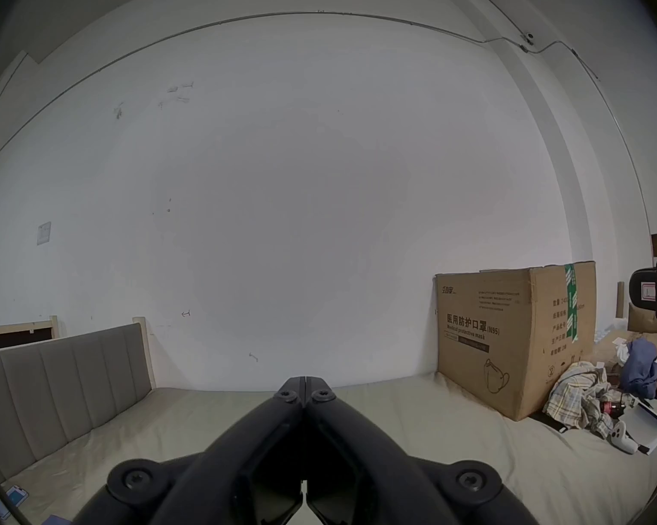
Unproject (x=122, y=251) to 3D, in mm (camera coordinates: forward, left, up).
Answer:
(1012, 1126, 75)

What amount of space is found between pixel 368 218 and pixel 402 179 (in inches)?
11.75

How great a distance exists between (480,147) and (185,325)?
2002mm

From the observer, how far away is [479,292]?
82.0cm

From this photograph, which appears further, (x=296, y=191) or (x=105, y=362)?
(x=296, y=191)

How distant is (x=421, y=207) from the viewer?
3.907 ft

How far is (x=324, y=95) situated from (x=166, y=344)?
1622 millimetres

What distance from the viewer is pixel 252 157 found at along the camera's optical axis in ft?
3.724

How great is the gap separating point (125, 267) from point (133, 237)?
16.9 cm

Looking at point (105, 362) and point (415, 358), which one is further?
point (415, 358)

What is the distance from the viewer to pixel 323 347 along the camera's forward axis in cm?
108.2

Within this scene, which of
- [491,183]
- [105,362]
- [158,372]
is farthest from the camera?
[491,183]

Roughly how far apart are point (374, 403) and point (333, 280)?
0.569m

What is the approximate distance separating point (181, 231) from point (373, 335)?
1078 millimetres

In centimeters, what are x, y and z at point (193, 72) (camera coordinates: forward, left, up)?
(115.7, 88.2, 133.6)

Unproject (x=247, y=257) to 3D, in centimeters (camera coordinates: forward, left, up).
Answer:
(108.8, 37.3, 2.7)

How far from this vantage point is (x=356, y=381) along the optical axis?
1.080 metres

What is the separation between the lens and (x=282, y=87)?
119.5 centimetres

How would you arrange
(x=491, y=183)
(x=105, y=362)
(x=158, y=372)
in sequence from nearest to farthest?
(x=105, y=362) → (x=158, y=372) → (x=491, y=183)

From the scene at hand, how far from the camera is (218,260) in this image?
107.2 centimetres

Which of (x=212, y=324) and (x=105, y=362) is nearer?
(x=105, y=362)

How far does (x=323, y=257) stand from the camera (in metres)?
1.123

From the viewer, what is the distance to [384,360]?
1.104 meters
